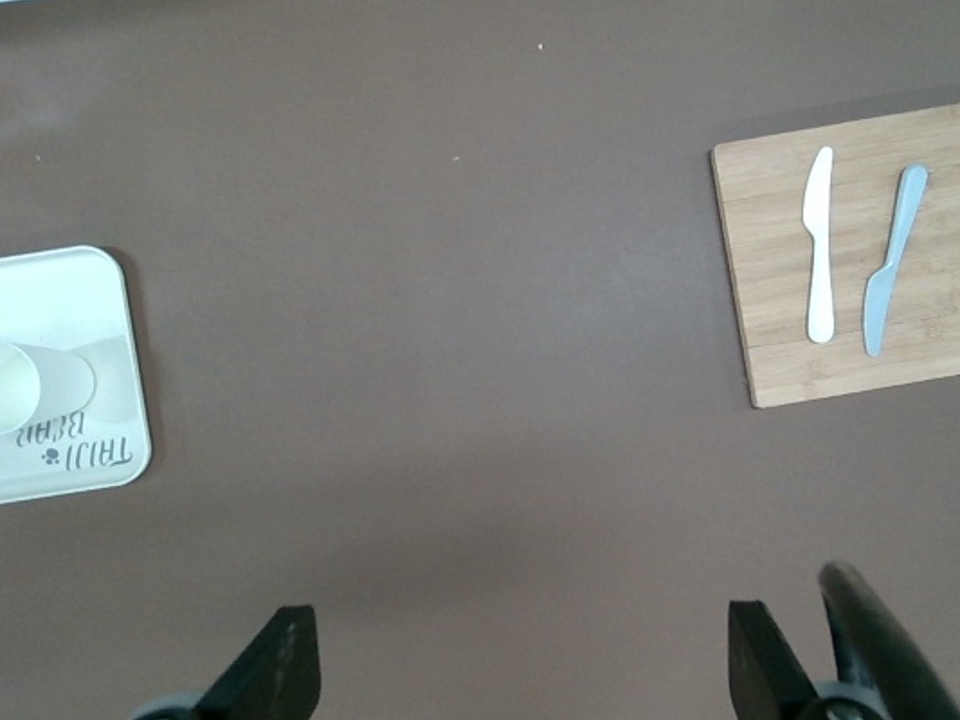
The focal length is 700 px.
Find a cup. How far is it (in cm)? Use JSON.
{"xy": [36, 384], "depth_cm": 55.2}
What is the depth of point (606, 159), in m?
0.631
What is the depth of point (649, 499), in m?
0.636
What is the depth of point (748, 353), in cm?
62.3
